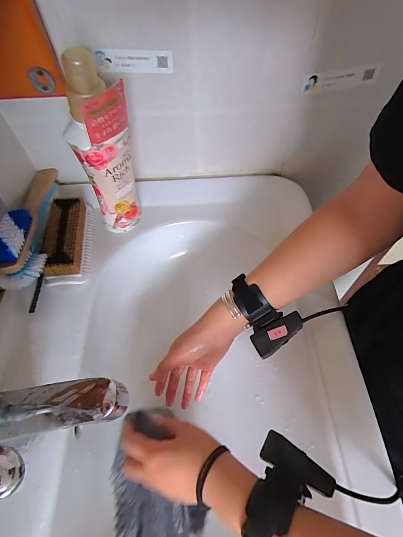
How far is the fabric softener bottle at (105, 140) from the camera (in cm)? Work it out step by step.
Edges: (87, 48), (111, 231)
Physical size across the line of sight: about 25.4 cm
Apparent size = sqrt((111 - 87)^2 + (231 - 48)^2) = 185 px
Focal length: about 300 px
Distance = focal length * physical size / apparent size = 300 * 25.4 / 185 = 41.2 cm
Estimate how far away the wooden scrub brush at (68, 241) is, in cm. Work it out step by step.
Edges: (71, 197), (64, 284)
Physical size across the line of sight: about 14.0 cm
Apparent size = sqrt((71 - 64)^2 + (284 - 197)^2) = 87 px
Distance = focal length * physical size / apparent size = 300 * 14.0 / 87 = 48.3 cm
